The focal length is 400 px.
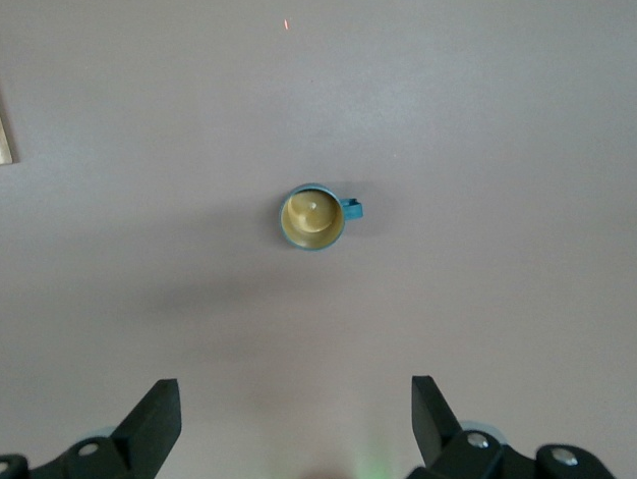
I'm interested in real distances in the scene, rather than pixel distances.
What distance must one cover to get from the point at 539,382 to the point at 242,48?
2.287ft

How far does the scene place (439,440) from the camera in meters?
0.114

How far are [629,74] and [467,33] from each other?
237 millimetres

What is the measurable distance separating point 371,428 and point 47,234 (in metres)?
0.606

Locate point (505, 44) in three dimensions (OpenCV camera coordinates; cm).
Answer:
(25.6, -26.8, 53.4)

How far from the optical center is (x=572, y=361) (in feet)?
2.096

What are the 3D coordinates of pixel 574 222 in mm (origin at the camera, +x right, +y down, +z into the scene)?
(388, -25, 588)

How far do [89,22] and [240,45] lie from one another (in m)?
0.206

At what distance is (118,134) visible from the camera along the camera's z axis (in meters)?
0.564

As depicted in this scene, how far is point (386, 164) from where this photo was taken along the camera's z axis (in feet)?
1.875

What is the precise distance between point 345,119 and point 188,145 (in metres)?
0.227

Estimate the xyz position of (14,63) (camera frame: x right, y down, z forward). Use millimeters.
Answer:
(-419, -243, 544)

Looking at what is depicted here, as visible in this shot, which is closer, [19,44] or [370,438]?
[19,44]

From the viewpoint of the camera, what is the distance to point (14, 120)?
22.10 inches

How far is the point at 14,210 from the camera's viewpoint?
589mm

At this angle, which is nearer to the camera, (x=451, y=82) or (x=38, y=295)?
(x=451, y=82)

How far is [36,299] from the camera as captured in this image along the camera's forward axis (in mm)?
620

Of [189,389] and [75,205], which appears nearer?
[75,205]

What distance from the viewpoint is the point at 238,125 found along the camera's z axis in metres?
0.560

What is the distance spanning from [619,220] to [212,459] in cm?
76.8

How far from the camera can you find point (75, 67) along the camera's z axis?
545 mm
